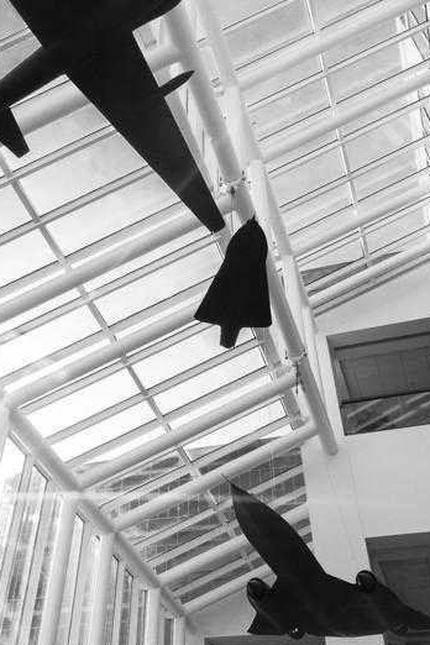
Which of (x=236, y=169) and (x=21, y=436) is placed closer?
(x=236, y=169)

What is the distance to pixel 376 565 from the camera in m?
20.4

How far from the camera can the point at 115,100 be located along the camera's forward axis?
701 centimetres

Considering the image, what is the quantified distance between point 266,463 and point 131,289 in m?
7.95

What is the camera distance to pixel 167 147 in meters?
7.57

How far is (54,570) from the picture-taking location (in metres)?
15.7

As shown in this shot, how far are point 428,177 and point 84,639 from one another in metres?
13.8

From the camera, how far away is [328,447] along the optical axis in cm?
2009

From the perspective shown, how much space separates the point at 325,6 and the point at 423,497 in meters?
10.4

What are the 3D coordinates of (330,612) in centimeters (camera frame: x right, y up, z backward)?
(148, -372, -1204)

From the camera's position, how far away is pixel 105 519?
18111 mm

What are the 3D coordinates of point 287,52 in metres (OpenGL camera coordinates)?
(1.34, 4.93, -15.49)

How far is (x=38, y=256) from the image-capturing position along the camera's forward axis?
13.6 metres

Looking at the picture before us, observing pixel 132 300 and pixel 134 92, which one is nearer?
pixel 134 92

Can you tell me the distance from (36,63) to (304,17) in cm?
1057

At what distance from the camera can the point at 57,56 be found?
6.32 metres

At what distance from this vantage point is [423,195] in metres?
22.1

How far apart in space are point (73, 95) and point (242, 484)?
42.9ft

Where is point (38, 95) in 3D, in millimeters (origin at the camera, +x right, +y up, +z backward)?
(-2455, 3158, -11686)

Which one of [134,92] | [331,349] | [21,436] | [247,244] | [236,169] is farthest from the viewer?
[331,349]

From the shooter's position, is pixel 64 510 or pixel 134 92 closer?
pixel 134 92

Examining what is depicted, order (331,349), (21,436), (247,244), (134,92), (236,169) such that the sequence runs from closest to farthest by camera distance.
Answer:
(134,92)
(247,244)
(236,169)
(21,436)
(331,349)

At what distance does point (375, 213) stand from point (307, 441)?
5695 mm
